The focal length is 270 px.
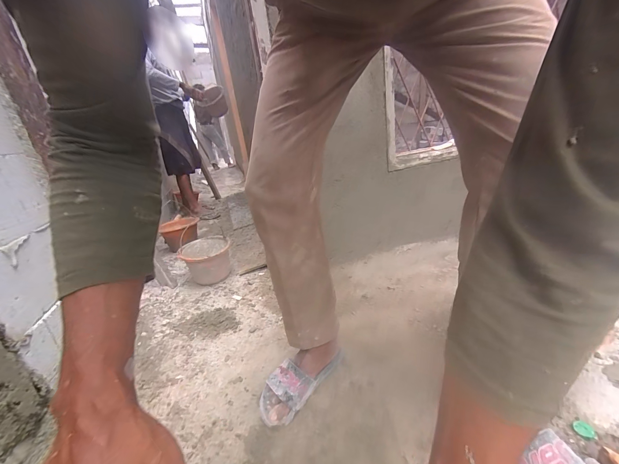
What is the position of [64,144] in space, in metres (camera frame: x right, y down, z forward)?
(-0.218, -0.078, 0.243)

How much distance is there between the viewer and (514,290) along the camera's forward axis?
189mm

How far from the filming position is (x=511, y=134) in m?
0.369

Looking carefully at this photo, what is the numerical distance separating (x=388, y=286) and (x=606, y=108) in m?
0.977

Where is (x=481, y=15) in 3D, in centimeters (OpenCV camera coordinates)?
(24.3, -30.6, 38.5)

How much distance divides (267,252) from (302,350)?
28.9 centimetres

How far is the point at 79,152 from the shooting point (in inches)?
9.76

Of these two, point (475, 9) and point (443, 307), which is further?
point (443, 307)

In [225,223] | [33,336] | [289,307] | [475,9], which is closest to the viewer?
[475,9]

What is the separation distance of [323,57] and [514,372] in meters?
0.497

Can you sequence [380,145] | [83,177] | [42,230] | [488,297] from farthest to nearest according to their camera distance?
[380,145] > [42,230] > [83,177] > [488,297]

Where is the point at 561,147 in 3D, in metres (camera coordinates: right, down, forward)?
(0.144, -0.048, 0.154)

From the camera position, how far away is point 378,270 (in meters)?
1.184

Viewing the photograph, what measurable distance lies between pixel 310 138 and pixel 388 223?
0.881 meters

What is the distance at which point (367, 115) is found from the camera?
108.6cm

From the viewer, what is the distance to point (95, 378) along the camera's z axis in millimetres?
195

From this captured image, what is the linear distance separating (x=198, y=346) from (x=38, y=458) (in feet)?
1.259

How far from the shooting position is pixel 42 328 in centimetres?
71.0

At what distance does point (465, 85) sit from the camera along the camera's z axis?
407 mm

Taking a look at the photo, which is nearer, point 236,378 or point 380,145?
point 236,378

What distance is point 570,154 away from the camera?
0.501 ft

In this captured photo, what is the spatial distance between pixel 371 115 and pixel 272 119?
0.734 m

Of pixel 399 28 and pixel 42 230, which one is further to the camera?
pixel 42 230
